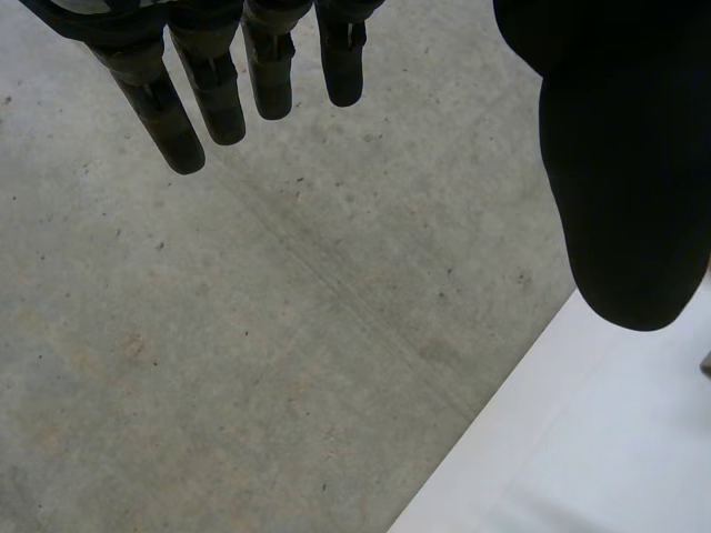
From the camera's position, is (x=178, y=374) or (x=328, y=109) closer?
(x=178, y=374)

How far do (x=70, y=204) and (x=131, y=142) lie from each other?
121mm

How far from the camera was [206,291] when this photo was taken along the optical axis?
1.971 ft

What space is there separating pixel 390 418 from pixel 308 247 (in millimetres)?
269

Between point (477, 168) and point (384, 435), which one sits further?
point (477, 168)

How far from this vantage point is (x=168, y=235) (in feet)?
1.993

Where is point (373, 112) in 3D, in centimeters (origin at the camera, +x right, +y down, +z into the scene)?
(2.8, -25.3, 69.7)

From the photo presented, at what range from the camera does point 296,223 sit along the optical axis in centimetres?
64.0

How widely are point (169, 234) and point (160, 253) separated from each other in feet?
0.096

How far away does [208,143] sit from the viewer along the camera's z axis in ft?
2.111

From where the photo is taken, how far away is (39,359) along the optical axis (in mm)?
551

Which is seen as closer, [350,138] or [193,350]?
[193,350]

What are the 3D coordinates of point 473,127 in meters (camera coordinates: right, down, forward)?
(0.194, -0.237, 0.720)

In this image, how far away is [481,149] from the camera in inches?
28.11

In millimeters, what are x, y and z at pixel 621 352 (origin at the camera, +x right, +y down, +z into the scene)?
(277, 86, 452)

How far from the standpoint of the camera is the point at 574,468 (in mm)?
379

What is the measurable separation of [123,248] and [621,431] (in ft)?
2.011

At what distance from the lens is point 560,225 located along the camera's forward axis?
0.709 metres

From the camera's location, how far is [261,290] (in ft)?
2.011

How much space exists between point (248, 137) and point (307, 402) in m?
0.398

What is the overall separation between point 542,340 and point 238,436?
0.452m
